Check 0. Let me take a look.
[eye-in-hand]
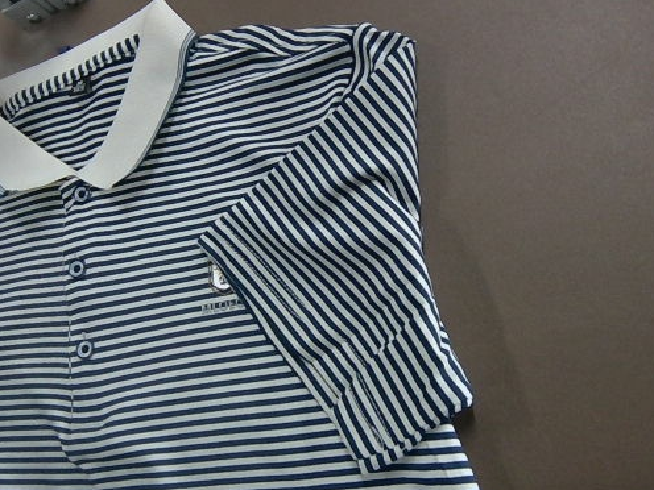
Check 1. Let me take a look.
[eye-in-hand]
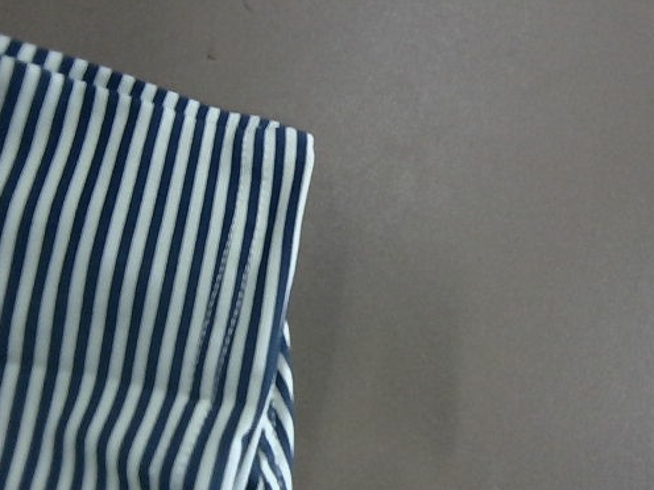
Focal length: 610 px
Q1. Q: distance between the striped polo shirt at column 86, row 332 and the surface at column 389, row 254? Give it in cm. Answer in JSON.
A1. {"value_cm": 9.2}

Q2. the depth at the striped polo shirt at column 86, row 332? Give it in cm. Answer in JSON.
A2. {"value_cm": 15.9}

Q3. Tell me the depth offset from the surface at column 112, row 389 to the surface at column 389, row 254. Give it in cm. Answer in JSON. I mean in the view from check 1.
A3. {"value_cm": 3.7}

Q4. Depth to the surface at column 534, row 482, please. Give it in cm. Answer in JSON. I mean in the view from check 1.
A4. {"value_cm": 19.8}

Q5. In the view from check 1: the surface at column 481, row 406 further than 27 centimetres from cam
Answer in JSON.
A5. {"value": false}

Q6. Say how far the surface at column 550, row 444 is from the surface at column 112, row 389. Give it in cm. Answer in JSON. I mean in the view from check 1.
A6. {"value_cm": 14.1}

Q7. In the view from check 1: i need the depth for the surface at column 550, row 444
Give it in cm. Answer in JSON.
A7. {"value_cm": 20.2}

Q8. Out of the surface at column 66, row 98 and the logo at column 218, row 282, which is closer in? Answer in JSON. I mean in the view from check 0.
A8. {"value": "logo at column 218, row 282"}

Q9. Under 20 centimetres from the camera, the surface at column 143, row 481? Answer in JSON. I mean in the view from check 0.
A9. {"value": false}

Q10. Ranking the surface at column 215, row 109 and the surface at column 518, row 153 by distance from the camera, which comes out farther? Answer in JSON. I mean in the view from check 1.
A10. {"value": "surface at column 518, row 153"}

